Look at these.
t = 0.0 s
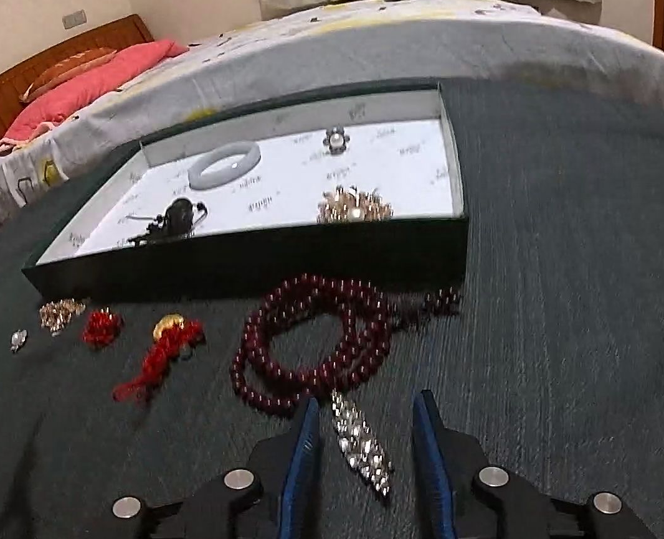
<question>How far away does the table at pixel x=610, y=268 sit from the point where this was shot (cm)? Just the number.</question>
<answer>15.5</answer>
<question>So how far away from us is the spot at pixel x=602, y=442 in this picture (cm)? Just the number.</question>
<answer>9.9</answer>
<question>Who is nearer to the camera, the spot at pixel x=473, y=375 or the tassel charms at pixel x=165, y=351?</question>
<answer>spot at pixel x=473, y=375</answer>
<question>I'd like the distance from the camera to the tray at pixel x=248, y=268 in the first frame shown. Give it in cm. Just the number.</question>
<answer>19.0</answer>
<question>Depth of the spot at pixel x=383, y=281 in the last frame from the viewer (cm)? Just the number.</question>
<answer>17.9</answer>
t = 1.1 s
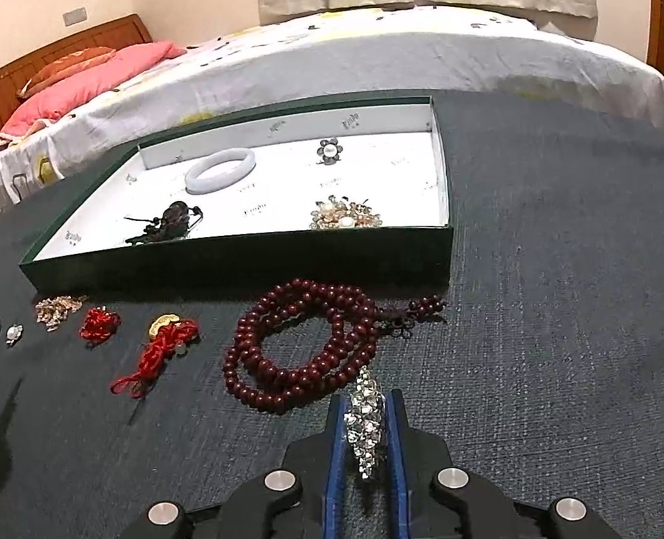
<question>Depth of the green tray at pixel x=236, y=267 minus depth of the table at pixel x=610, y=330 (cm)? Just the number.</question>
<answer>5.5</answer>
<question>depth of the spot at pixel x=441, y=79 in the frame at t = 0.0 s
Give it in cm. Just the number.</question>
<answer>47.4</answer>
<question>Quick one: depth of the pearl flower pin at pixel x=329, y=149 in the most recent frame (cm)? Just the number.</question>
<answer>32.8</answer>
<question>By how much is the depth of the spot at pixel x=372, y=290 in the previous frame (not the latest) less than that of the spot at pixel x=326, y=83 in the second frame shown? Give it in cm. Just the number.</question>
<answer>39.6</answer>
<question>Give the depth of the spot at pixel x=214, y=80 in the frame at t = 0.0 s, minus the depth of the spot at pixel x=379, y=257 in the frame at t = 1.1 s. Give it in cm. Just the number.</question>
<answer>42.5</answer>
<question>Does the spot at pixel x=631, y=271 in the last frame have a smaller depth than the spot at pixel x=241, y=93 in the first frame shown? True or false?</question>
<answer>True.</answer>
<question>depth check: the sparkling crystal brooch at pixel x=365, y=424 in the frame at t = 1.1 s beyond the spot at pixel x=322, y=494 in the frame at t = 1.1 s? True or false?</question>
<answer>True.</answer>
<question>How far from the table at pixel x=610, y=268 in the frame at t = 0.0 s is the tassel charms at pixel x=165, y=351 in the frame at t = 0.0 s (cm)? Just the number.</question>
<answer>22.3</answer>
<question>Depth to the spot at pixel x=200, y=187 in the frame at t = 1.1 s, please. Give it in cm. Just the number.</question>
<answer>31.4</answer>
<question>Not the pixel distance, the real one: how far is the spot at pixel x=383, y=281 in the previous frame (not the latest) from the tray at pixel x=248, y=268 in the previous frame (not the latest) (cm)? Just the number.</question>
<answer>6.7</answer>
